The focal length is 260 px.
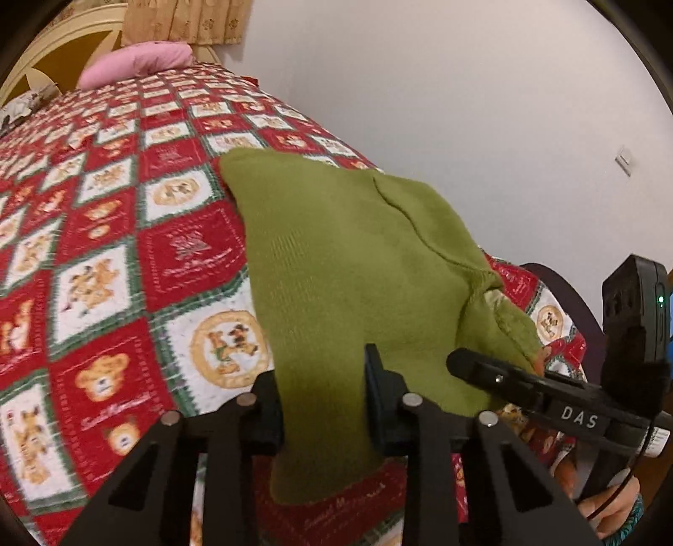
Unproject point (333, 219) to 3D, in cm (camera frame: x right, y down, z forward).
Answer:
(0.3, -4.3, 16.4)

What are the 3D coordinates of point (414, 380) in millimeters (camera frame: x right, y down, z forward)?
(48, 53, 132)

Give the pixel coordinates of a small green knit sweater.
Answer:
(345,261)

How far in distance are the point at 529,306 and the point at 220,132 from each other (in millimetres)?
500

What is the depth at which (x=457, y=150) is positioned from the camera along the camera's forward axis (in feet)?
3.090

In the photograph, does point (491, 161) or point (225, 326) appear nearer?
point (225, 326)

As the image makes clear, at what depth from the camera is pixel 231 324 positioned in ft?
0.501

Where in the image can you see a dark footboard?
(560, 294)

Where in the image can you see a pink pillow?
[135, 63]

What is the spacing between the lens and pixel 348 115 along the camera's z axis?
1314 millimetres

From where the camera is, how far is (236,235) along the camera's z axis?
20.2cm

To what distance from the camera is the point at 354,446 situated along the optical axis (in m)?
0.080

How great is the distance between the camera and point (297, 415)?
0.267 ft

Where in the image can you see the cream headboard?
(55, 46)

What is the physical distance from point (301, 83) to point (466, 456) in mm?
2095

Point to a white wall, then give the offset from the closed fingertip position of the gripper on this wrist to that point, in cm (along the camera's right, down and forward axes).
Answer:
(463, 105), offset (59.0, -82.4, 67.3)

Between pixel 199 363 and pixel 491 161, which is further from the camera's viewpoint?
pixel 491 161

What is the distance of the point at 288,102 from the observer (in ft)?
5.364

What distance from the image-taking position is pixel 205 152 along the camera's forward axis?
0.902ft

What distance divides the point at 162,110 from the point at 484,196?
1187 millimetres

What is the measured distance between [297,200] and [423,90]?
124.4cm

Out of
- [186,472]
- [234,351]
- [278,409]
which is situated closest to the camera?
[186,472]
